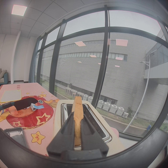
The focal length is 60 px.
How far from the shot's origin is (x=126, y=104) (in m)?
0.822

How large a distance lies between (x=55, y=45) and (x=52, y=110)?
1898mm

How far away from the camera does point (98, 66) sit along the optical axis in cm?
105.6

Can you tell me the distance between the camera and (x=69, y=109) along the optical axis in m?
0.162

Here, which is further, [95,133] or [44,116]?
[44,116]

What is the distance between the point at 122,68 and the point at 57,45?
6.130 ft

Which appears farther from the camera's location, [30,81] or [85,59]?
[30,81]

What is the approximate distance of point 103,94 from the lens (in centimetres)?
100.2

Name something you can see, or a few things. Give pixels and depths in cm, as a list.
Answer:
- bread (78, 108): 8.9 cm

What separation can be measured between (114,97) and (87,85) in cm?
57.3

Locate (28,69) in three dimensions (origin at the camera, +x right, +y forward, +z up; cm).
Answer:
(-328.9, 236.4, 85.8)

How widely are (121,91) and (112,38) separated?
956 millimetres

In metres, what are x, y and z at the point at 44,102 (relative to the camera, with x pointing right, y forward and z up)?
(-0.316, 0.378, -0.149)

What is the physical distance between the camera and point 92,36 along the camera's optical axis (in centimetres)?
103.1

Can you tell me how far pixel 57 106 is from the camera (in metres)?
0.159

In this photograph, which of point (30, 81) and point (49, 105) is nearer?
point (49, 105)

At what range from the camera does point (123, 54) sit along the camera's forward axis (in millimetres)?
789

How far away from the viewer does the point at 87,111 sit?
0.568ft
